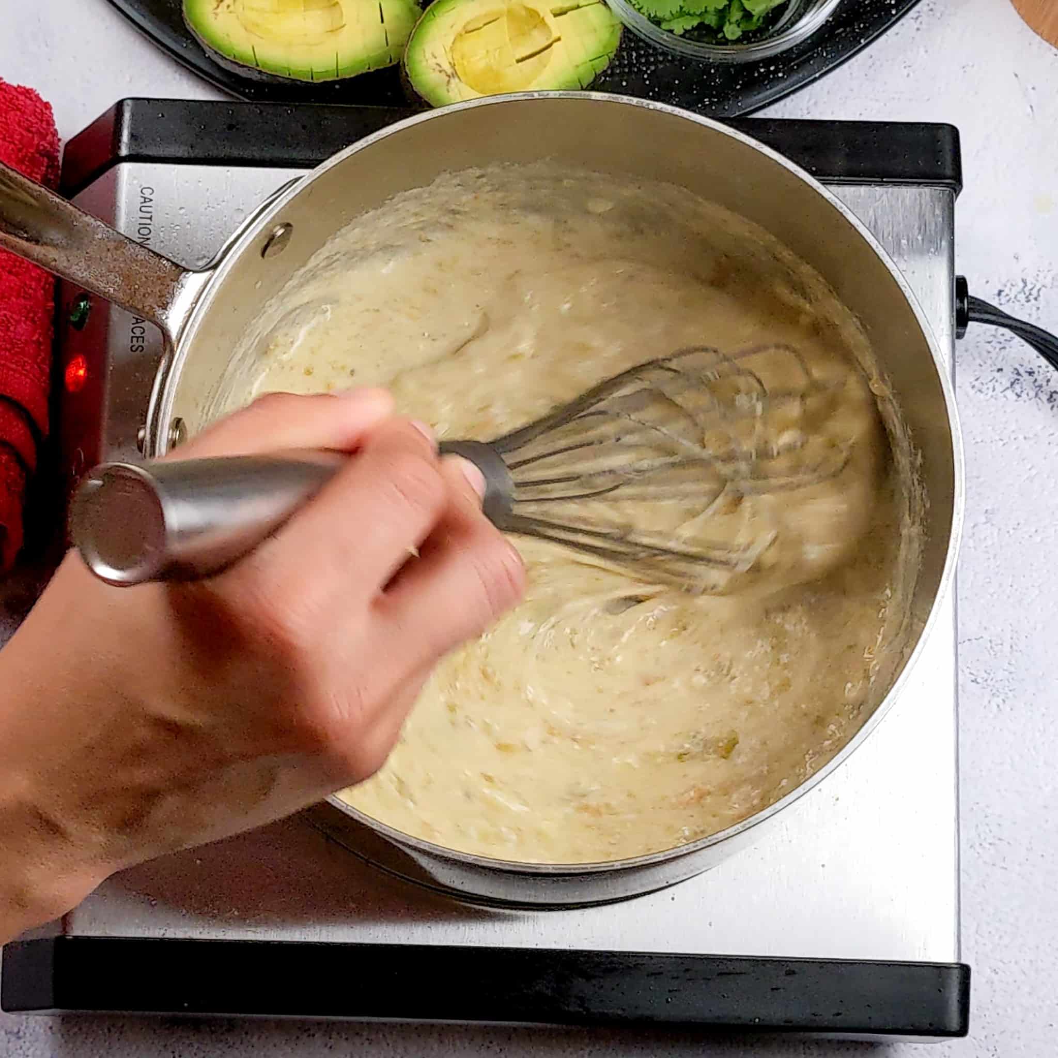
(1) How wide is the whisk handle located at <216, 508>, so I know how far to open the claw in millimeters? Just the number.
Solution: 24
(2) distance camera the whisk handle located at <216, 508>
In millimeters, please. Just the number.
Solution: 390
